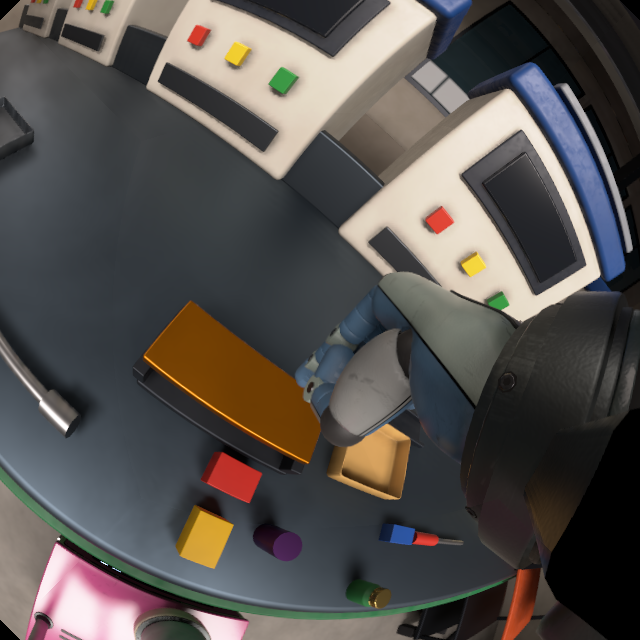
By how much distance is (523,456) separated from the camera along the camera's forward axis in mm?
27

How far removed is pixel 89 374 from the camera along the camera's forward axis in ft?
1.034

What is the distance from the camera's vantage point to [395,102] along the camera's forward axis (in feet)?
8.454

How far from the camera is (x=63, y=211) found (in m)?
0.356

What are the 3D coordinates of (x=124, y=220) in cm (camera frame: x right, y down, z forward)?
(-44.9, -22.8, 46.1)

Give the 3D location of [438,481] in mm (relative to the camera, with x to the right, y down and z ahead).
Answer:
(407, 555, 728)

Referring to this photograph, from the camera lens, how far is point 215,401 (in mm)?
338

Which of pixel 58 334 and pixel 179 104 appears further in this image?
pixel 179 104

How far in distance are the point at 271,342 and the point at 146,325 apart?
275 millimetres

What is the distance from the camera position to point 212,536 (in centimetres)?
28.4

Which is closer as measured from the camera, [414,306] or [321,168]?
[414,306]

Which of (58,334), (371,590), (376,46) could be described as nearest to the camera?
(58,334)

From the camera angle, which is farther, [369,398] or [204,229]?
[204,229]

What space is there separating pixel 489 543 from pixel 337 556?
0.617 metres

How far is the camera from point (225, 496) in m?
0.371

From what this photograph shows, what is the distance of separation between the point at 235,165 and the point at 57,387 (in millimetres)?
858

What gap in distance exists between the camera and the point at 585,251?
0.633 m

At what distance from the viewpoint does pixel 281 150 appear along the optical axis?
806 millimetres

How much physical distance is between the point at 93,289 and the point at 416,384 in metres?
0.552

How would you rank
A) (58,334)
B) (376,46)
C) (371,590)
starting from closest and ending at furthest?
1. (58,334)
2. (371,590)
3. (376,46)

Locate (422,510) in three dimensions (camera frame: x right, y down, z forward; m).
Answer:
(0.316, 0.588, 0.625)

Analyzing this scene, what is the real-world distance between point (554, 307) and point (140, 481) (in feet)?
1.626

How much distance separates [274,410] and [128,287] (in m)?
0.368
